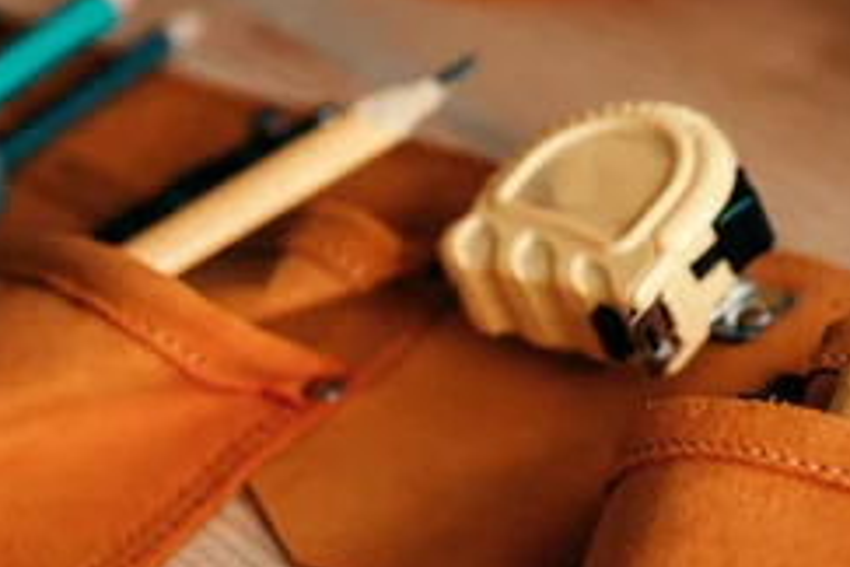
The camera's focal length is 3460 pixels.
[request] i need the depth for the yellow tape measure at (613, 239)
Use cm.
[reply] 71 centimeters
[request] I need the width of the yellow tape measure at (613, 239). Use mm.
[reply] 66 millimeters
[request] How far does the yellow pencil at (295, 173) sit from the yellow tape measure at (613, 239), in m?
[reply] 0.09 meters
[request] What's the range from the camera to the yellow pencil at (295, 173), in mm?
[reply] 758 millimeters
